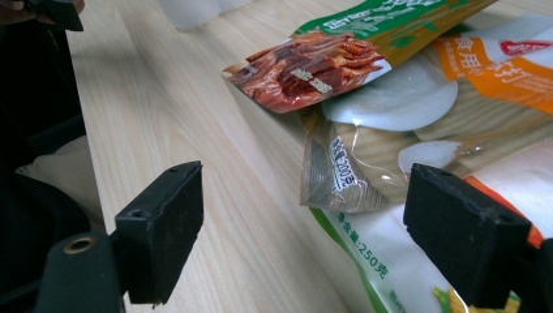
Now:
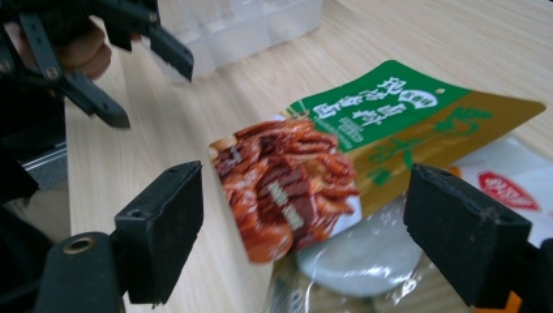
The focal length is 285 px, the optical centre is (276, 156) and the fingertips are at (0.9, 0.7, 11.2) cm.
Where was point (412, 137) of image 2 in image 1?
[429, 17]
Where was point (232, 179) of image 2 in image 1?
[251, 83]
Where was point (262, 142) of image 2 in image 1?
[277, 53]
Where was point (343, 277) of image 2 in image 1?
[383, 117]
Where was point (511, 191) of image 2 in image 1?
[536, 46]
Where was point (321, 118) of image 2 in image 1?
[332, 28]
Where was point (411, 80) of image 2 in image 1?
out of view
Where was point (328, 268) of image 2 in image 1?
[365, 114]
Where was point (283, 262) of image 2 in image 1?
[316, 127]
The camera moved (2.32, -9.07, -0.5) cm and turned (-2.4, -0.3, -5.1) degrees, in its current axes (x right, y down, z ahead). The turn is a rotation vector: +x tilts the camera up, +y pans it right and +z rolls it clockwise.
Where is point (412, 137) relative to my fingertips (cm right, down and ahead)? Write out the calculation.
Match in image 1: (429, 17)
Lens distortion: small
With the camera's turn undone = (429, 17) rotated by (2.4, 0.3, 5.1) degrees = (447, 16)
Disparity in y = 16 - 137 = -121 px
Pixels from centre = 16 - 156 = -140 px
Depth = (focal length * move down - pixels from centre * move ahead) / disparity = (285 * (-9.07) - (-140) * (-0.5)) / (-121) = (-2584.95 - 70) / (-121) = -2654.95 / (-121) = 21.9 cm
Right of the camera = (x - centre x) * depth / focal length = (412 - 276) * 21.9 / 285 = 10.5 cm
Down from the camera = (y - centre y) * depth / focal length = (137 - 156) * 21.9 / 285 = -1.5 cm
From the fingertips = (right, down, depth) - fingertips = (10.5, -1.5, 21.9) - (0.9, 0.7, 11.2) = (9.6, -2.2, 10.7) cm
Between the fingers? no
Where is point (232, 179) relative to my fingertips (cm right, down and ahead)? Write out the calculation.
Match in image 1: (251, 83)
Lens distortion: small
With the camera's turn undone = (251, 83) rotated by (2.4, 0.3, 5.1) degrees = (259, 68)
Disparity in y = 68 - 179 = -111 px
Pixels from centre = 68 - 156 = -88 px
Depth = (focal length * move down - pixels from centre * move ahead) / disparity = (285 * (-9.07) - (-88) * (-0.5)) / (-111) = (-2584.95 - 44) / (-111) = -2628.95 / (-111) = 23.7 cm
Right of the camera = (x - centre x) * depth / focal length = (232 - 276) * 23.7 / 285 = -3.7 cm
Down from the camera = (y - centre y) * depth / focal length = (179 - 156) * 23.7 / 285 = 1.9 cm
From the fingertips = (right, down, depth) - fingertips = (-3.7, 1.9, 23.7) - (0.9, 0.7, 11.2) = (-4.6, 1.2, 12.5) cm
Between the fingers? no
